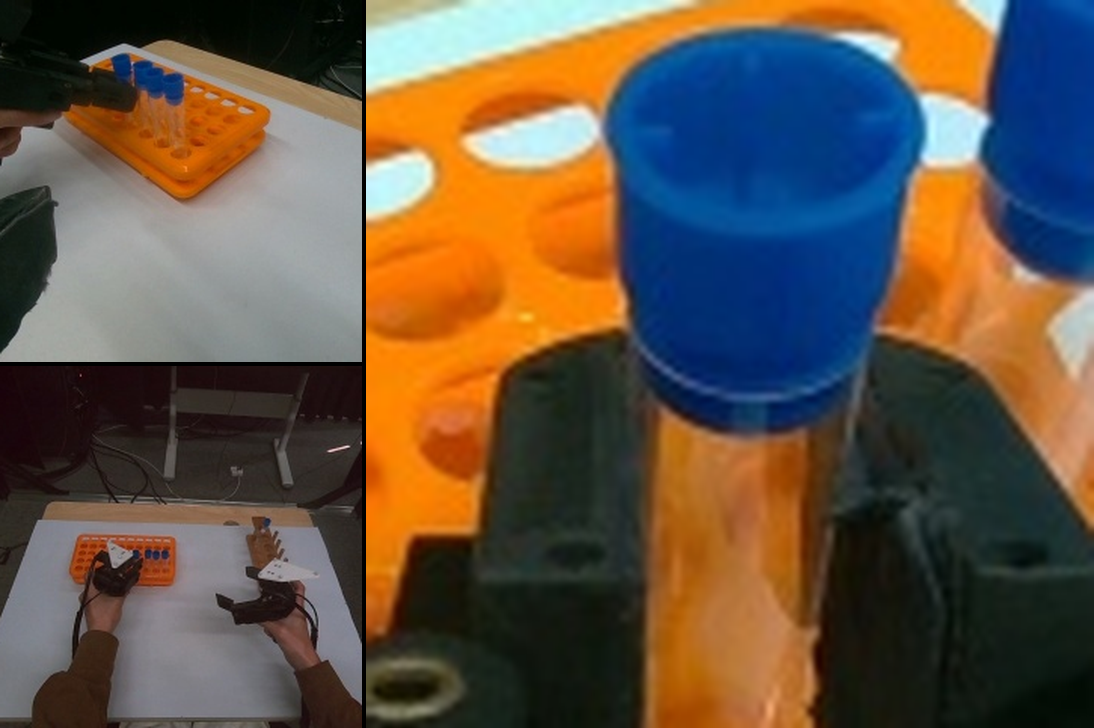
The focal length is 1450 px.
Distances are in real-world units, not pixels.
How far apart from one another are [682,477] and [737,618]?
0.45 inches

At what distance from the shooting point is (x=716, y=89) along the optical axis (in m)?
0.067

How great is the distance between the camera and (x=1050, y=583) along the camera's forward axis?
7.4cm

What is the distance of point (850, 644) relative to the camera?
0.282ft

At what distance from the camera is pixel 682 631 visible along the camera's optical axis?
84 millimetres

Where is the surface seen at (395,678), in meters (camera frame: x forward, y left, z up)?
(0.071, 0.017, -0.016)

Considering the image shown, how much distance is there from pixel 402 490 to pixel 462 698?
0.252 ft

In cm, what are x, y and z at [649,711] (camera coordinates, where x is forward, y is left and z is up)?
(8.4, 0.5, -2.0)

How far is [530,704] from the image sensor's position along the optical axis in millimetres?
75

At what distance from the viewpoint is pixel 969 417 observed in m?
0.088

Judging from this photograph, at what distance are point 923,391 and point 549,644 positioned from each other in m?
0.030

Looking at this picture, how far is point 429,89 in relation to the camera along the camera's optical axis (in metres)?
0.188

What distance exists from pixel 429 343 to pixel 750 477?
8.9 cm

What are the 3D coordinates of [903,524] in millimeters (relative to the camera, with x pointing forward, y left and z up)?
(80, -9, -9)

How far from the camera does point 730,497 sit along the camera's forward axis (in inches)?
3.03

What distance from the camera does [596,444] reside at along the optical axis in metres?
0.085
